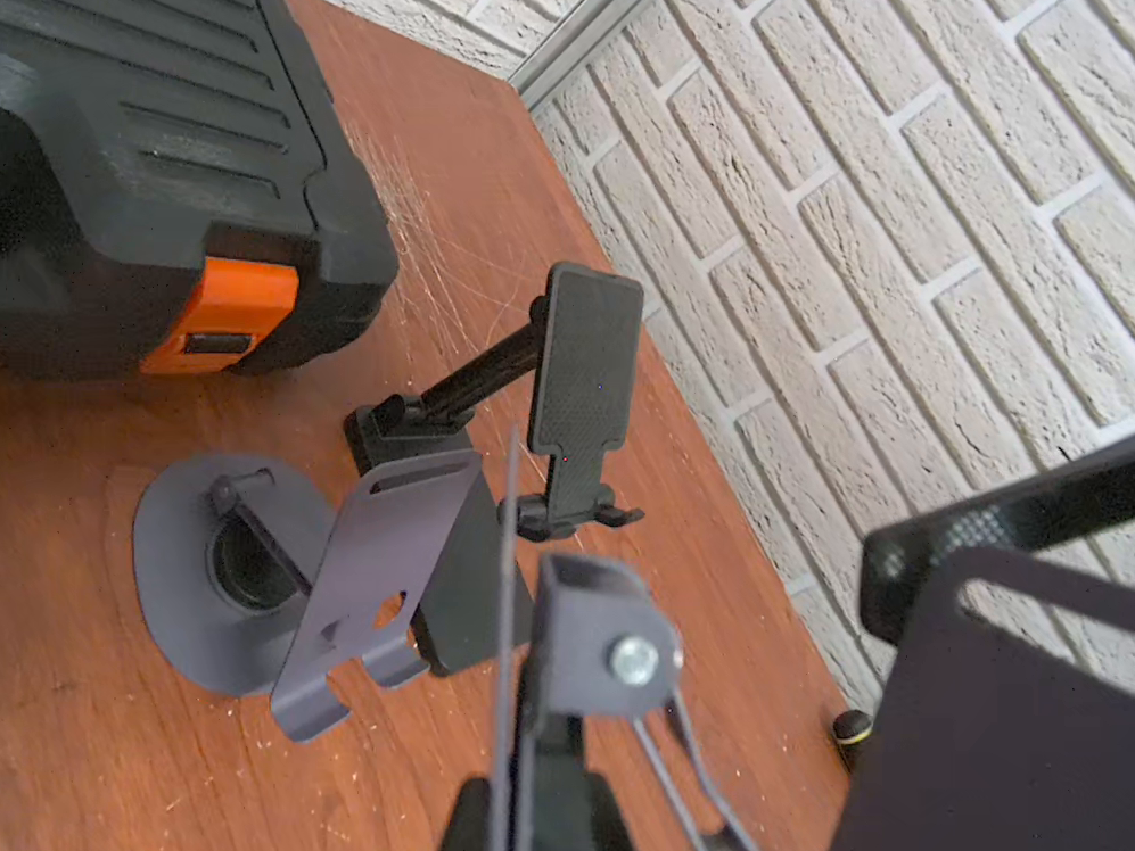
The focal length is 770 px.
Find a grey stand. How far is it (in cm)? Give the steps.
Position in the image: (270, 577)
Endpoints: (141, 600), (422, 596)
Apparent size = √((422 - 141)² + (600 - 596)²) = 281 px
True size ≈ 8.8 cm
Distance = focal length × true size / apparent size = 770 × 8.8 / 281 = 24.1 cm
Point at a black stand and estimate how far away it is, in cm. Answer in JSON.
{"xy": [573, 345], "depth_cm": 29.0}
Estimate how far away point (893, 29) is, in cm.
59.4
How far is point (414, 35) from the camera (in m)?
0.652
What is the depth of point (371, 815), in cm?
25.9
